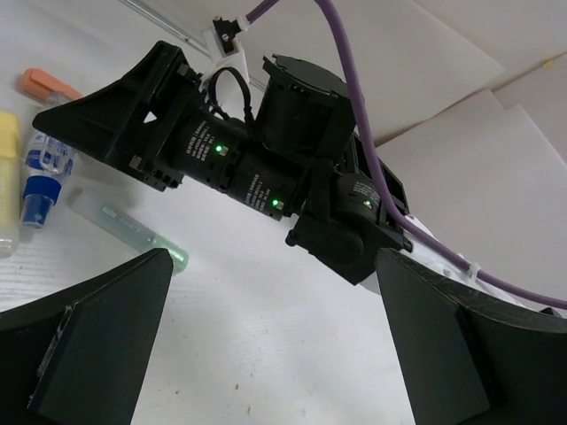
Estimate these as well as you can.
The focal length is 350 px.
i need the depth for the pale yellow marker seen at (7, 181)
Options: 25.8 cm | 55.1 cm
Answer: 25.8 cm
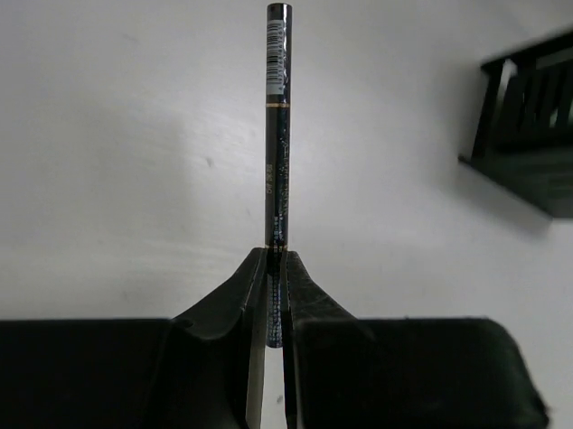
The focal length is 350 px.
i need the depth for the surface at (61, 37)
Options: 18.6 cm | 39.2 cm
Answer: 18.6 cm
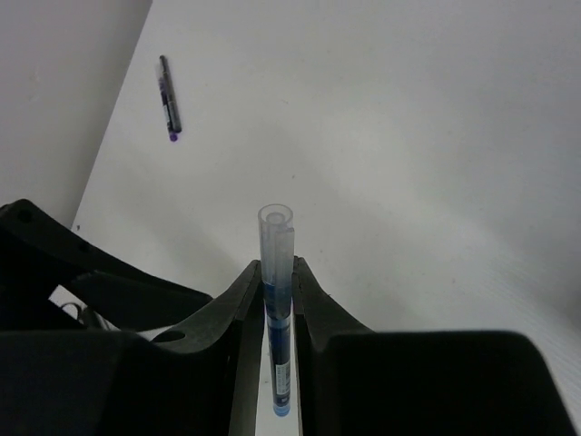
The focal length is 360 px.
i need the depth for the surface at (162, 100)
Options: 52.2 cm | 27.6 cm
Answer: 52.2 cm
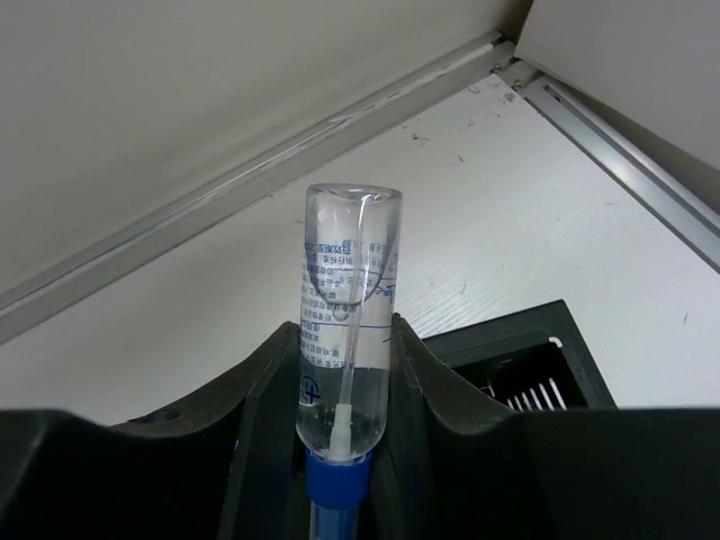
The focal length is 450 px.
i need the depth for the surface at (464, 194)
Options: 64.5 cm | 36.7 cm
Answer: 36.7 cm
